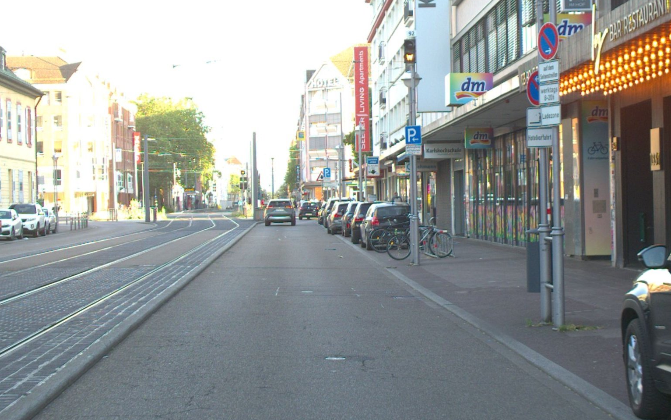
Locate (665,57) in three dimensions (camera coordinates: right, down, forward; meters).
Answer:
(4.72, -2.17, 21.57)

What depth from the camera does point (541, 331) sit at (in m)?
16.9

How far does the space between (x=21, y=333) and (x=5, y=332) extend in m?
0.28

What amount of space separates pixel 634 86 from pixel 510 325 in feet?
35.5

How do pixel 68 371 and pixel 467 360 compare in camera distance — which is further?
pixel 467 360

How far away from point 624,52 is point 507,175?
24.3 meters

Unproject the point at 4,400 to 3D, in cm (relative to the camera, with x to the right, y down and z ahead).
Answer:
(-237, 135, 1070)

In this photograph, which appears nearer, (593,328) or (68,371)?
(68,371)

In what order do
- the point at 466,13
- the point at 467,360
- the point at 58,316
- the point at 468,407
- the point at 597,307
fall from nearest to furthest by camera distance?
1. the point at 468,407
2. the point at 467,360
3. the point at 58,316
4. the point at 597,307
5. the point at 466,13

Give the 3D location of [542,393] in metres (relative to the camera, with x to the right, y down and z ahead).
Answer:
(1.64, 1.44, 11.90)

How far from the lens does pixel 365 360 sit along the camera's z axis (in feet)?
47.1

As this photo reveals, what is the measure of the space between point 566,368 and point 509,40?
1255 inches

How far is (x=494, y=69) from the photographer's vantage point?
4784cm

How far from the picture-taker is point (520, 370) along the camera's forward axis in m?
13.4

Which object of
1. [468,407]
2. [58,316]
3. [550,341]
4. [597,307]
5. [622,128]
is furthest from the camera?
[622,128]

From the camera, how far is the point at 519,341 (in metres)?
15.9

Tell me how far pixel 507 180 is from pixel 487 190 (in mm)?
4795

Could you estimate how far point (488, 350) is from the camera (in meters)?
15.2

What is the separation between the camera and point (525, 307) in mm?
20412

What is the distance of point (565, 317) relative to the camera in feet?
57.4

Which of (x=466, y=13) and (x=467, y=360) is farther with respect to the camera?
(x=466, y=13)

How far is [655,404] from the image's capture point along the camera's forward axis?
10.0 metres

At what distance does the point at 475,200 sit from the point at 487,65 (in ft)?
25.2
